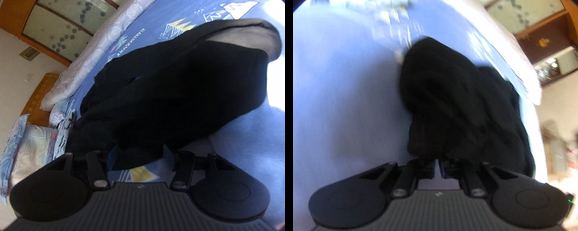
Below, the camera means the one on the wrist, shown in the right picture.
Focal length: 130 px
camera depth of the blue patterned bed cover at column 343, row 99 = 11.5cm
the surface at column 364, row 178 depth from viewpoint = 6.4cm
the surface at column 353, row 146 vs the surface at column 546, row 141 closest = the surface at column 353, row 146
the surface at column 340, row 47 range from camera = 12.4cm
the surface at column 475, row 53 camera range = 43.7cm
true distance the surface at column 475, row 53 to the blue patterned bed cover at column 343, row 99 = 46.6cm
